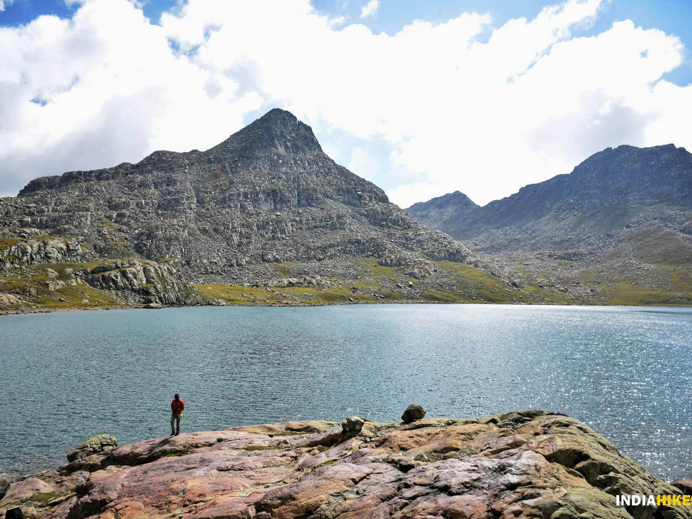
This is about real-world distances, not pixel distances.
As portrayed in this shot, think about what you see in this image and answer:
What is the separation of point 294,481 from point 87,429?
3574cm

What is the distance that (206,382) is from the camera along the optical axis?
63.9m

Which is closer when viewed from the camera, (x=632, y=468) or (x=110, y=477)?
(x=632, y=468)

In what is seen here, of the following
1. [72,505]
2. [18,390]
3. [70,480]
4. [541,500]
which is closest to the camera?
[541,500]

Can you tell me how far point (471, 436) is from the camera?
24.3 metres

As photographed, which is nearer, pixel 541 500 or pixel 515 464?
pixel 541 500

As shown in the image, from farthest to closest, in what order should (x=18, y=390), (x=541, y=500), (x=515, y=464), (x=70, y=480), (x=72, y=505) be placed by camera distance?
1. (x=18, y=390)
2. (x=70, y=480)
3. (x=72, y=505)
4. (x=515, y=464)
5. (x=541, y=500)

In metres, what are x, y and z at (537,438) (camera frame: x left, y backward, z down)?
(-10.37, -21.16, 9.80)

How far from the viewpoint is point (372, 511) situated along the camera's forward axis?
55.8 ft

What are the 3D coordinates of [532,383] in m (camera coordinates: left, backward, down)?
(-33.14, -69.38, 22.34)

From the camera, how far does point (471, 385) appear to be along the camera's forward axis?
6554 centimetres

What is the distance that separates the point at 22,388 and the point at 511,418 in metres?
70.9

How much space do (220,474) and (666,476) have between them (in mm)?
40546

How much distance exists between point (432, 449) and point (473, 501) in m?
7.02

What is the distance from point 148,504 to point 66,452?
2335 cm

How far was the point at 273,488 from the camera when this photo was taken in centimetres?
2149

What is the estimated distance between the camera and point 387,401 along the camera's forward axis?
5591 cm

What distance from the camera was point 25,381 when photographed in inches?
2443

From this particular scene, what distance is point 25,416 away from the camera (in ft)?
154

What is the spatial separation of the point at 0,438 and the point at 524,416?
52864 millimetres

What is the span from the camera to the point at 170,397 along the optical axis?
55.2 meters

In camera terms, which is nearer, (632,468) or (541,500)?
(541,500)

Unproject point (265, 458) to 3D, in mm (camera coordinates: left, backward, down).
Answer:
(5750, -26815, 14307)
